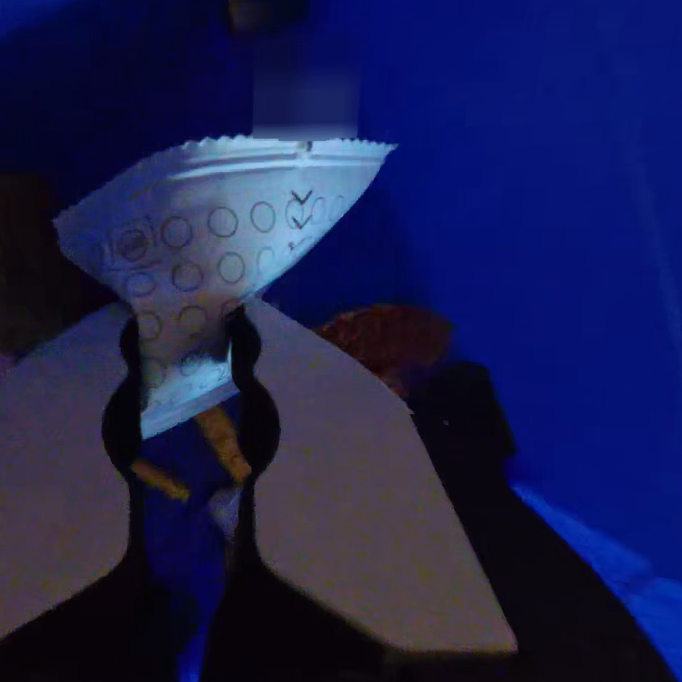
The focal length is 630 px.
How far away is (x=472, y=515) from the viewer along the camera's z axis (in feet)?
0.272

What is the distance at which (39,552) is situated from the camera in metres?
0.066

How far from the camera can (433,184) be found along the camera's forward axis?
0.585 ft

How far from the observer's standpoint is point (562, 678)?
0.067 metres

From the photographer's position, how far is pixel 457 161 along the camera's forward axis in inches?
6.55

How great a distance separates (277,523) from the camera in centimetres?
7.6

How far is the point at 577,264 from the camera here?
155 mm

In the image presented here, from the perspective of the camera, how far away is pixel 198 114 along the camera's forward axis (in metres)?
0.168
